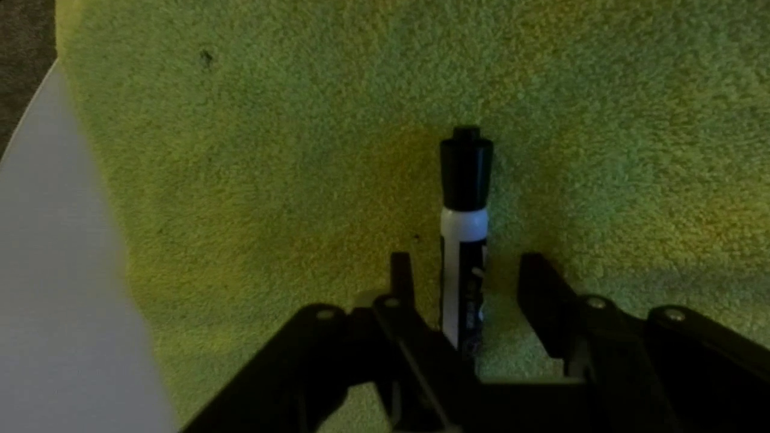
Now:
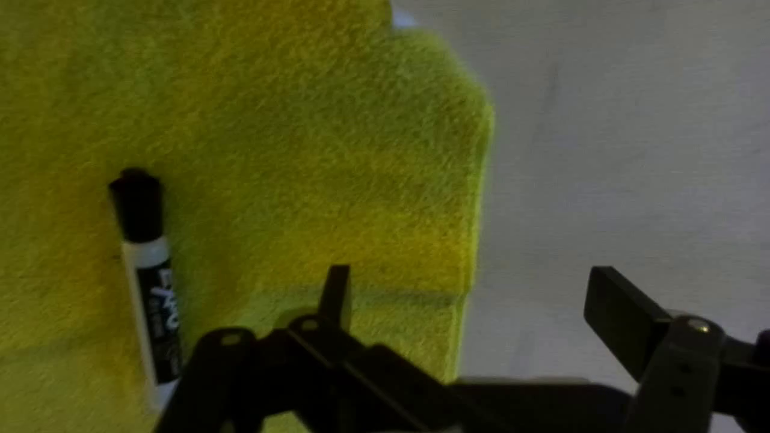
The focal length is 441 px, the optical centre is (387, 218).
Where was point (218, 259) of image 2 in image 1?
[540, 238]
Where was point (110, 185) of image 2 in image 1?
[439, 146]
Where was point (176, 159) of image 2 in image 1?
[510, 112]
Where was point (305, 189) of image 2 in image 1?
[681, 139]
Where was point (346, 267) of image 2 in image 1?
on the gripper
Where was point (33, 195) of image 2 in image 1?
[343, 167]
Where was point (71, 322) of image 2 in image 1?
hidden
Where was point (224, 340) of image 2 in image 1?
on the gripper
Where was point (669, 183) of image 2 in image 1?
out of view
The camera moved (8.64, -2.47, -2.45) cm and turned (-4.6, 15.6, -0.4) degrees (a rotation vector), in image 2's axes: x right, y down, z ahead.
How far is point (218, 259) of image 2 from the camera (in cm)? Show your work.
Match in image 1: (540, 238)
Lens distortion: small
With the camera's turn undone = (540, 238) rotated by (4.6, -15.6, 0.4) degrees = (414, 203)
Disparity in x = 414 − 218 = 196 px
Pixels from centre = 414 − 387 = 27 px
Depth = (focal length × move right − pixels from centre × move ahead) ÷ disparity = (441 × 8.64 − 27 × (-2.45)) ÷ 196 = (3810.24 − (-66.15)) ÷ 196 = 3876.39 ÷ 196 = 19.8 cm
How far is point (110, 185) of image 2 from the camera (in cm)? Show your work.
Match in image 1: (439, 146)
Lens distortion: small
With the camera's turn undone = (439, 146) rotated by (4.6, -15.6, 0.4) degrees = (319, 108)
Disparity in x = 319 − 110 = 209 px
Pixels from centre = 319 − 387 = -68 px
Depth = (focal length × move right − pixels from centre × move ahead) ÷ disparity = (441 × 8.64 − (-68) × (-2.45)) ÷ 209 = (3810.24 − 166.6) ÷ 209 = 3643.64 ÷ 209 = 17.4 cm
